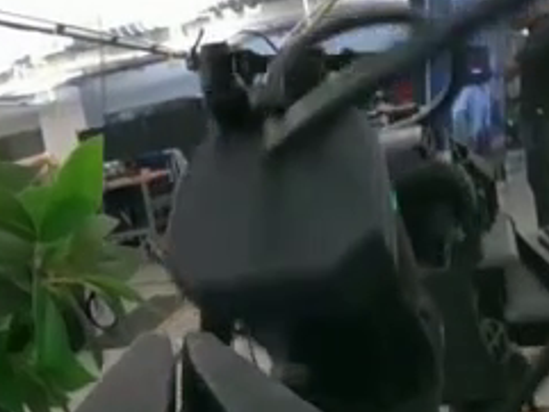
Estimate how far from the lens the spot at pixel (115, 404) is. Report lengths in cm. 7.7 cm.
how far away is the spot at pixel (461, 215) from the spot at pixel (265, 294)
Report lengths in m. 0.108 m.
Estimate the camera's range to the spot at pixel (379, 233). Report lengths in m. 0.185 m.
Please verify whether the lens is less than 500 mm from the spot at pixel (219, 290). Yep.
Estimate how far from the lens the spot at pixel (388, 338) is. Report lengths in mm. 221 mm.
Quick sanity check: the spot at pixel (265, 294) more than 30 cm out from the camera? Nope.
